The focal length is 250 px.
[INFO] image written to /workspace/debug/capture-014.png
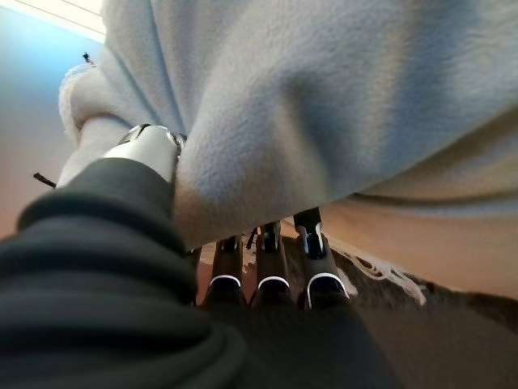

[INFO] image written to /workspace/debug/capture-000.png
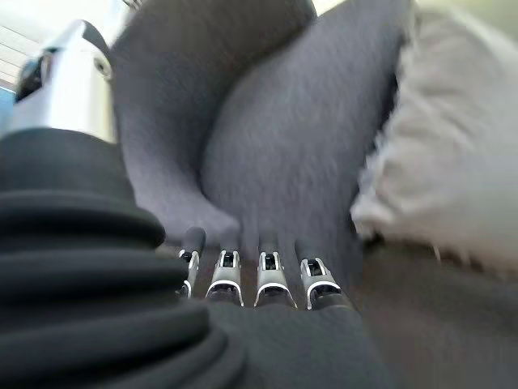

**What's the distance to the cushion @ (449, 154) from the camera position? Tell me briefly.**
About 34.8 centimetres from the camera.

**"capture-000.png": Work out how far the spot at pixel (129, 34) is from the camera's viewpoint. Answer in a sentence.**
I'd estimate 76.3 centimetres.

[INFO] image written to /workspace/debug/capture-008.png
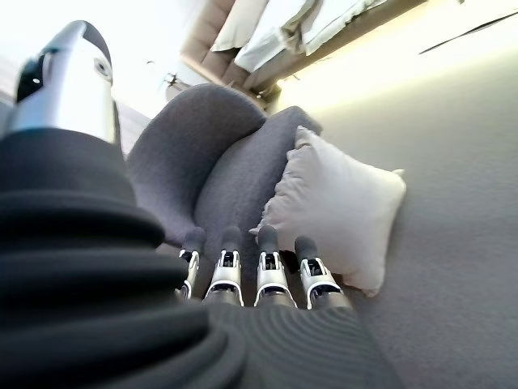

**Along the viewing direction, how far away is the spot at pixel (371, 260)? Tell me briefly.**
71.5 centimetres or so.

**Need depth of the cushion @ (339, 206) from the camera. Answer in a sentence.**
It's roughly 71.6 centimetres from the lens.

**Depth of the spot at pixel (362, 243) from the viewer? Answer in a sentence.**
The spot at pixel (362, 243) sits about 71.3 centimetres away.

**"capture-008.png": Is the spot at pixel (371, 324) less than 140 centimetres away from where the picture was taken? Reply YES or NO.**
YES

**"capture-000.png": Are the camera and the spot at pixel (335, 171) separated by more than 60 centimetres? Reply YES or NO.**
NO

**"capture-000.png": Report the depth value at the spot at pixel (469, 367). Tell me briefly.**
Close to 47.0 centimetres.

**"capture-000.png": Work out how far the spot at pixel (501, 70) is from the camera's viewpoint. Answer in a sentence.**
The camera is 35.2 centimetres from the spot at pixel (501, 70).

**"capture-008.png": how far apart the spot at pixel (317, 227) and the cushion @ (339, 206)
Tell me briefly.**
Around 8.6 centimetres, point to point.

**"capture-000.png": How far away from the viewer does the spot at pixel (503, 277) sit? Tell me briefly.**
47.8 centimetres from the camera.

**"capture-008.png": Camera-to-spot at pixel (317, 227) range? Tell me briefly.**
Approximately 71.0 centimetres.

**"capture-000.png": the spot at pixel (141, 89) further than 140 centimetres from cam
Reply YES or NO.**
NO

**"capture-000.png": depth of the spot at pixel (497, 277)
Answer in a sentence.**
I'd say 48.4 centimetres.

